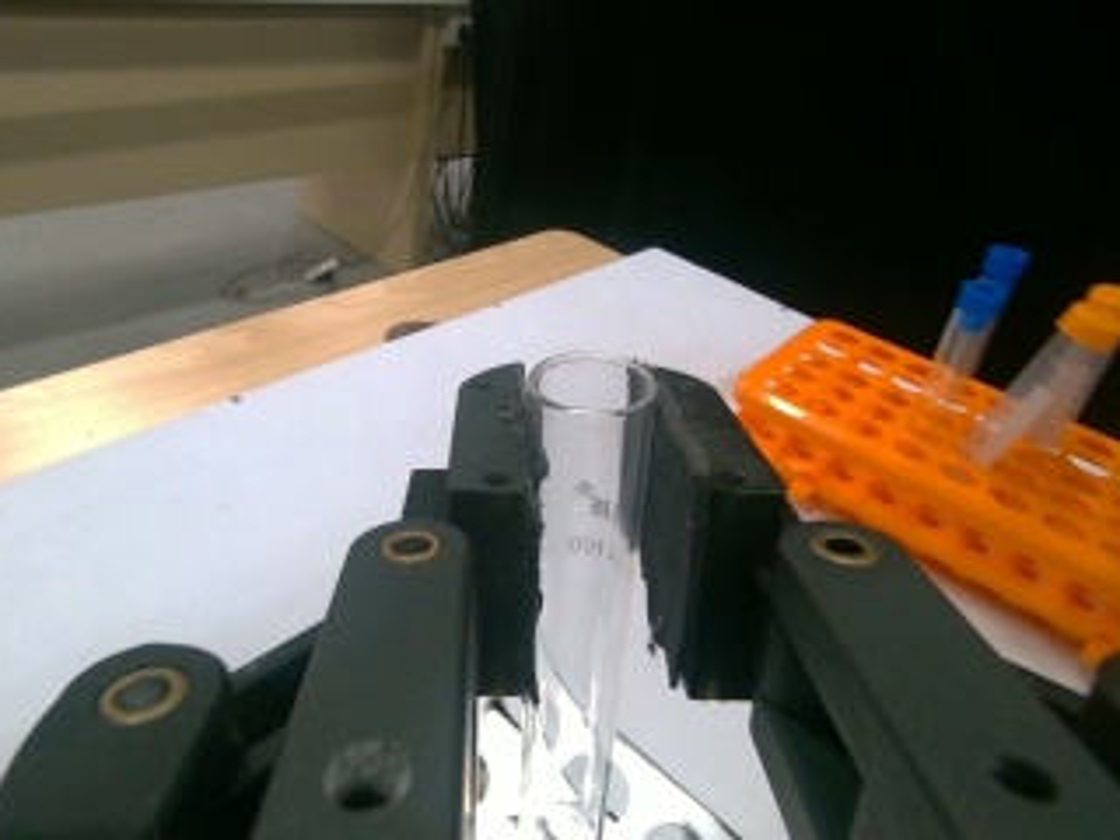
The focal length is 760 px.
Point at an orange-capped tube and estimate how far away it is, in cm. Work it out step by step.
Location: (1065, 369)
Opposite edges: (994, 460), (1111, 312)
Apparent size = √((1111 − 994)² + (460 − 312)²) = 189 px
Real size ≈ 7.8 cm
Distance from the camera = focal length × real size ÷ apparent size = 760 × 7.8 ÷ 189 = 31.4 cm
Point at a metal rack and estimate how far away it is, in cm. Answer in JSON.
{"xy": [586, 796], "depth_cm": 10.4}
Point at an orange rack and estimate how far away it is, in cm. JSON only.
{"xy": [988, 474], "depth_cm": 34.8}
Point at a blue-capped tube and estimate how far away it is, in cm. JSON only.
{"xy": [978, 323], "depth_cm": 32.7}
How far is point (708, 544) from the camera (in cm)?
7.9
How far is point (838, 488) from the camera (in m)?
0.373
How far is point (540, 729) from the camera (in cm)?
10.2
